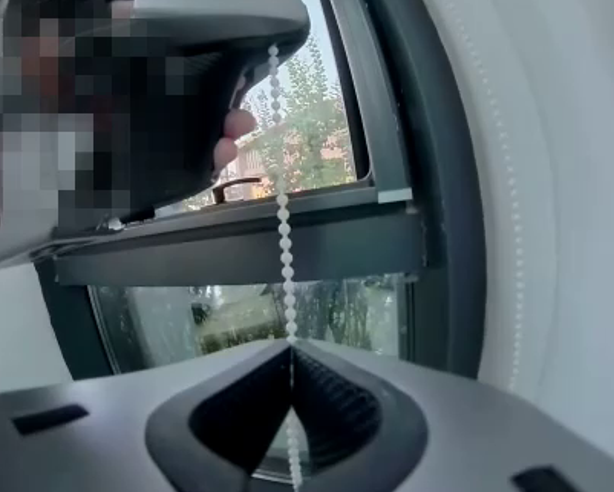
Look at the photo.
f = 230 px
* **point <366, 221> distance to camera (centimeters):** 24
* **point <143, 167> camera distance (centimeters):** 11
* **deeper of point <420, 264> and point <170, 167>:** point <420, 264>
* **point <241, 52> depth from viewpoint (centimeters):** 9
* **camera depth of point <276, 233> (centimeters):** 26
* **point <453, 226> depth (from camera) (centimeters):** 17
